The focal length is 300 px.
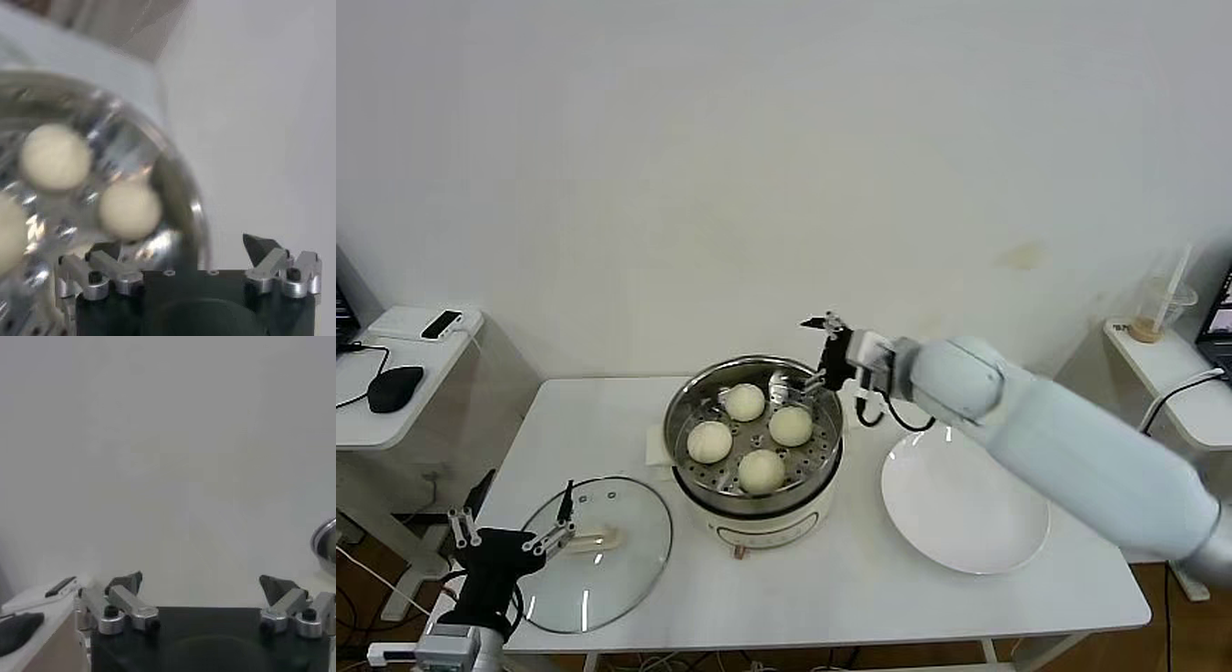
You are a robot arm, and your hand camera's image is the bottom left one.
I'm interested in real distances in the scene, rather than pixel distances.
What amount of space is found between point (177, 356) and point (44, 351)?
30.4cm

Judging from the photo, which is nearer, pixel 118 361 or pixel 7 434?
pixel 118 361

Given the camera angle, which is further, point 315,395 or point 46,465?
point 46,465

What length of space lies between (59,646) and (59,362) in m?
0.664

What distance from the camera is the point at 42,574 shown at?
774 millimetres

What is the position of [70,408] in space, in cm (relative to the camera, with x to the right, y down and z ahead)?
(-22.3, -22.0, 70.9)

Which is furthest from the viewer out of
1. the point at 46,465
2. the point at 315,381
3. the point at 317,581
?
the point at 46,465

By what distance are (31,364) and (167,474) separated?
0.399m

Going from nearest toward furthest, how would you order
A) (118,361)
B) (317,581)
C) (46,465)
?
(317,581), (118,361), (46,465)

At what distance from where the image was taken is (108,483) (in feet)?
2.363

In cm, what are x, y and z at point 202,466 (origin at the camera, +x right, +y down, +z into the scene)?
(7.9, -8.7, 68.5)

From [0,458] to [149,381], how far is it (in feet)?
1.322

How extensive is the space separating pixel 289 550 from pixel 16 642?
1.879ft

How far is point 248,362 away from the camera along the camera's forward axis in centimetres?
64.1

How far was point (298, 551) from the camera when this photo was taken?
68.1 cm

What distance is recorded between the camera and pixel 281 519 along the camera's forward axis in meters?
0.676

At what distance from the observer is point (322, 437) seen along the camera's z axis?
0.639m

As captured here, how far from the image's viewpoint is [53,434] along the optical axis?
28.48 inches

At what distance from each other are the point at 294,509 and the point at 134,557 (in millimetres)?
393

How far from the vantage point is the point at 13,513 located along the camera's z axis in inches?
30.05

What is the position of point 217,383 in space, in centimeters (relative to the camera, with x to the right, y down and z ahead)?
(11.1, -26.5, 65.6)

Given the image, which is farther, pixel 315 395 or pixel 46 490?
pixel 46 490

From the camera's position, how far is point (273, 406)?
0.646 metres
